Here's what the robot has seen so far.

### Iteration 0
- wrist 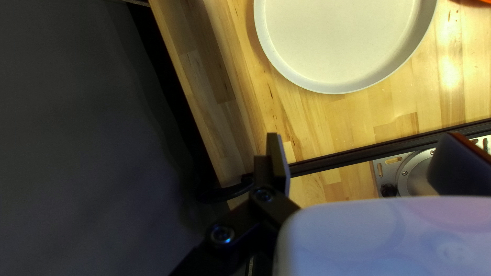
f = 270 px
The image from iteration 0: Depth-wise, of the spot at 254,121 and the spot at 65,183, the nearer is the spot at 65,183.
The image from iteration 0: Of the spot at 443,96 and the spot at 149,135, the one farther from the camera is the spot at 149,135.

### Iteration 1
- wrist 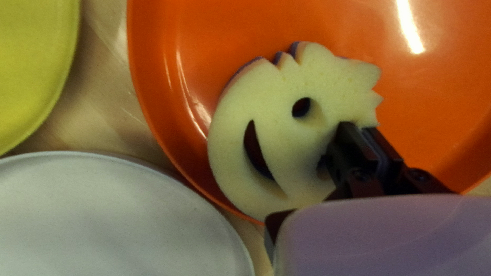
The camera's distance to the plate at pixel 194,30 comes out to 16.3 cm.
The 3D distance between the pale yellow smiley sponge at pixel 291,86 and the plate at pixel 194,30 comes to 6.9 cm.

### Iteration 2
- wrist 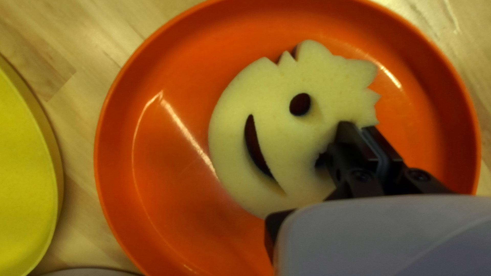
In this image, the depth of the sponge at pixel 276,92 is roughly 15.4 cm.

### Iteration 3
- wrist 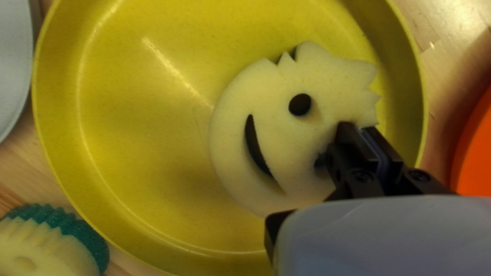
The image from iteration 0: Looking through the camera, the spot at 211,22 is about 42.5 cm away.
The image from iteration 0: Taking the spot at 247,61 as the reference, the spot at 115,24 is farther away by 7.3 cm.
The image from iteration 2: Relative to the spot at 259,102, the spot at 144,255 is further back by 5.6 cm.
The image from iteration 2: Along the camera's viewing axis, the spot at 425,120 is 18.2 cm out.
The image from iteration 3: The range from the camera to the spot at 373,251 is 6.5 cm.
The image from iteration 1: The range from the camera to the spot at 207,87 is 17.6 cm.
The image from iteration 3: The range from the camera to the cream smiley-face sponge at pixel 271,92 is 15.8 cm.
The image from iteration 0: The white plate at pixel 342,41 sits 41.5 cm from the camera.
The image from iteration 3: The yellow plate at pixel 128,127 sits 20.0 cm from the camera.
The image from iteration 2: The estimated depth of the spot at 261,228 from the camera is 21.8 cm.
